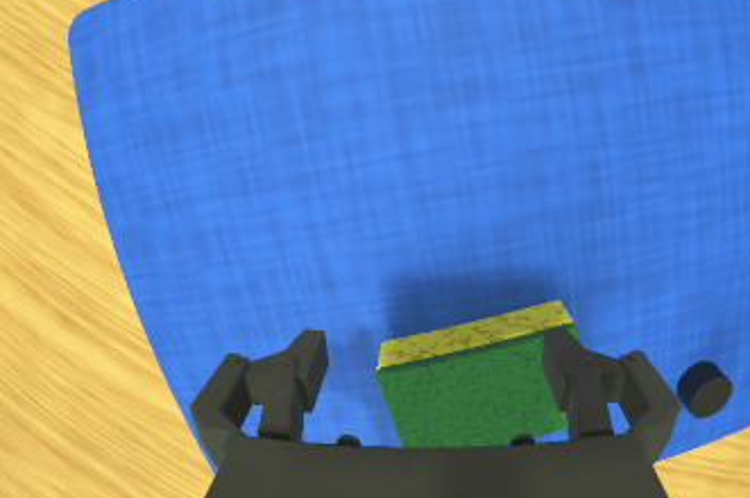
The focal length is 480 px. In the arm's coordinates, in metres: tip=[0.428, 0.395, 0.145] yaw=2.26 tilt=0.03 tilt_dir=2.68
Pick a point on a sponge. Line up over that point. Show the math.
Sponge: pixel (474, 381)
Where the gripper would land: (428, 255)
Gap right in the picture ≈ 0.020 m
Gap up in the picture ≈ -0.050 m
Picture right, in the arm's axes = (cos(yaw), sin(yaw)) = (cos(2.26), sin(2.26)) = (-0.636, 0.772)
Picture up, in the arm's axes = (-sin(yaw), cos(yaw)) = (-0.772, -0.636)
Move = gap right × picture right + gap up × picture up = 0.020 × (-0.636, 0.772) + (-0.050) × (-0.772, -0.636) = (0.026, 0.047) m
Target = tip + move = (0.428, 0.395) + (0.026, 0.047) = (0.454, 0.442) m
Distance to move = √(0.026² + 0.047²) = 0.054 m
Lined up to begin with (within 0.02 m)? 0.054 ≥ 0.02, so no
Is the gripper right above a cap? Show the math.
Cap: pixel (703, 390)
Where the gripper would land: (428, 255)
Gap right in the picture ≈ 0.154 m
Gap up in the picture ≈ -0.082 m
Picture right, in the arm's axes = (cos(yaw), sin(yaw)) = (cos(2.26), sin(2.26)) = (-0.636, 0.772)
Picture up, in the arm's axes = (-sin(yaw), cos(yaw)) = (-0.772, -0.636)
Move = gap right × picture right + gap up × picture up = 0.154 × (-0.636, 0.772) + (-0.082) × (-0.772, -0.636) = (-0.035, 0.171) m
Target = tip + move = (0.428, 0.395) + (-0.035, 0.171) = (0.393, 0.566) m
Distance to move = √((-0.035)² + 0.171²) = 0.175 m
Lined up (within 0.02 m)? 0.175 ≥ 0.02, so no
